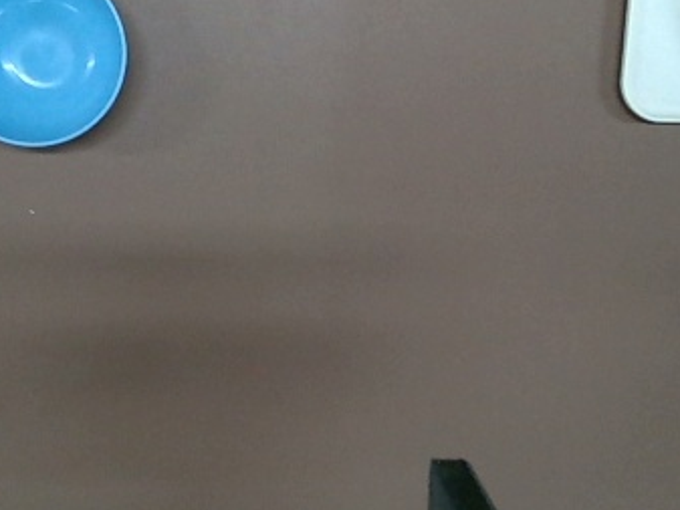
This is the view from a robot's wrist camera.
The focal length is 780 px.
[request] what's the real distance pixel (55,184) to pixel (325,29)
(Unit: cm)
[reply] about 24.6 cm
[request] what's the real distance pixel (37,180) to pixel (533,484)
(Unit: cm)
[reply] about 49.6 cm
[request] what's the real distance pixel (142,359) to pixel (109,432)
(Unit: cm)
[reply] about 6.9 cm
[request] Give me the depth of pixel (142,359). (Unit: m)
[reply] about 0.638 m
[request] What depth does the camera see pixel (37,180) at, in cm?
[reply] about 59.1 cm
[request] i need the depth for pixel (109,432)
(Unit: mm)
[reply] about 647 mm
